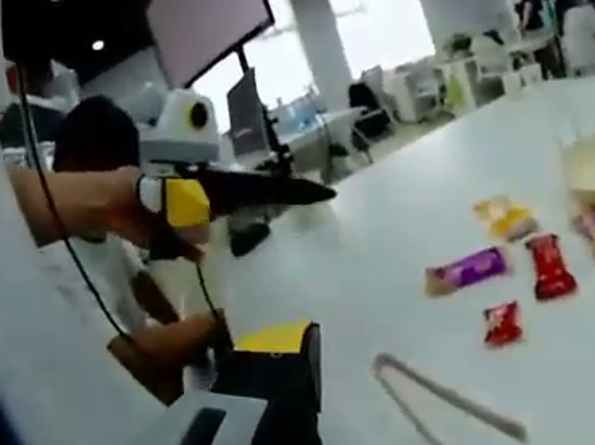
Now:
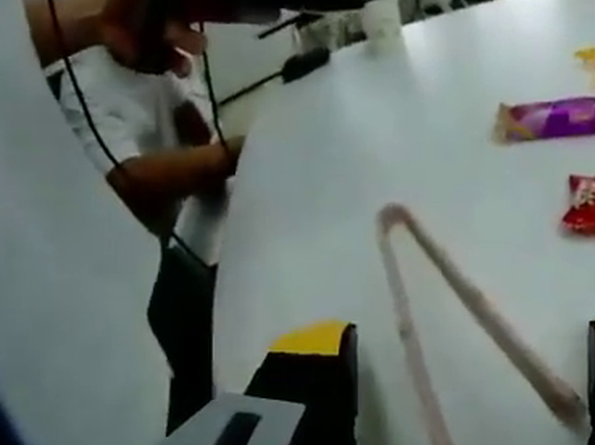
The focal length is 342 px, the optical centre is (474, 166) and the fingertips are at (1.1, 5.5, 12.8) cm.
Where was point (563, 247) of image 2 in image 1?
[490, 354]
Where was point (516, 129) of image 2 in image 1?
[442, 285]
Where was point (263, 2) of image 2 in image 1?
[251, 201]
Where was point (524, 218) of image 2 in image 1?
[462, 344]
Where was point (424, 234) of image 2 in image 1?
[407, 367]
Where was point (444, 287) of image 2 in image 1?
[429, 394]
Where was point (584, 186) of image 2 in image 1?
[493, 314]
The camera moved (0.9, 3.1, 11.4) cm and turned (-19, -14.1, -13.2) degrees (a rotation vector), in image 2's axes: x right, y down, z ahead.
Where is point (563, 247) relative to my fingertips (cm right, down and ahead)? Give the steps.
In image 1: (490, 354)
Lens distortion: too large to triangulate
Depth ≈ 15.5 cm
Right of the camera ≈ 4.2 cm
Down from the camera ≈ 3.8 cm
Offset = (right, down, depth) - fingertips = (4.2, 3.8, 15.5) - (1.1, 5.5, 12.8) = (3.1, -1.7, 2.7) cm
Would closing now pinch that exact spot? no
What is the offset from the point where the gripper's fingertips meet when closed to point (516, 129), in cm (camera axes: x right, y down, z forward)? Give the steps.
In image 1: (442, 285)
Lens distortion: too large to triangulate
Depth ≈ 23.1 cm
Right of the camera = (x - centre x) · depth / focal length = (516 - 474) · 23.1 / 342 = 2.8 cm
Down from the camera = (y - centre y) · depth / focal length = (129 - 166) · 23.1 / 342 = -2.5 cm
Offset = (right, down, depth) - fingertips = (2.8, -2.5, 23.1) - (1.1, 5.5, 12.8) = (1.7, -8.0, 10.3) cm
Would closing now pinch that exact spot? no
